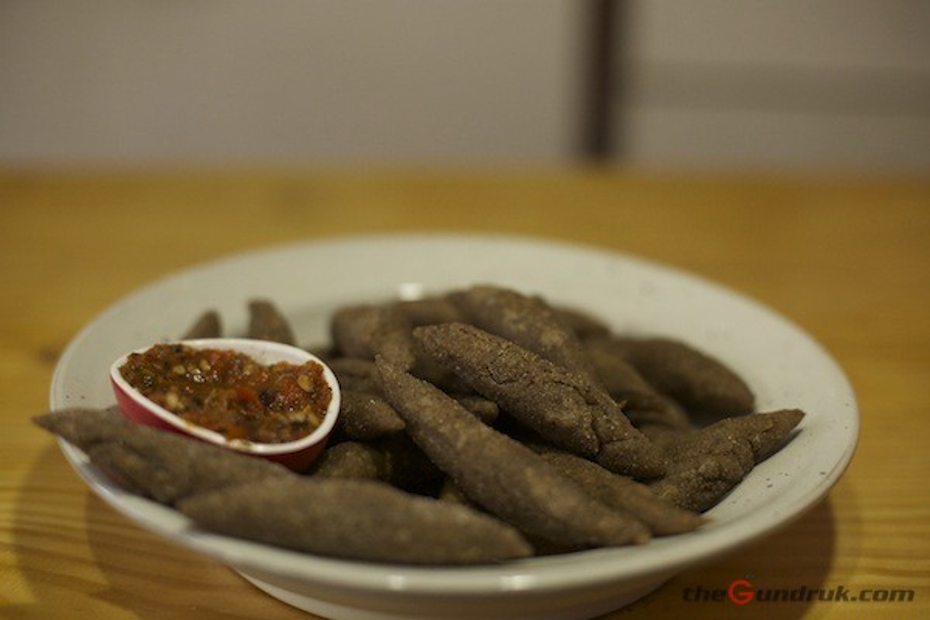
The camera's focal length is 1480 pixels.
<question>How wide does the hand have to open to take the fried buckwheat stick at (357, 521)? Measure in inches.</question>
<answer>I'd put it at 0.9 inches.</answer>
<question>The fried buckwheat stick at (357, 521) and the chopped chili in sauce: which is the larger item?</question>
<answer>Larger one: the fried buckwheat stick.</answer>
